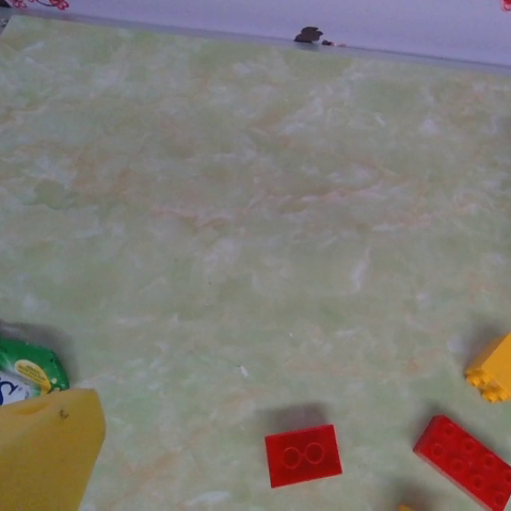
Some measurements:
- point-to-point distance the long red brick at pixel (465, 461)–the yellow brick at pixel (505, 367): 7.1 cm
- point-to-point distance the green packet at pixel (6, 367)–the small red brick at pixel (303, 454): 22.0 cm
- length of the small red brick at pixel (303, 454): 4.8 cm
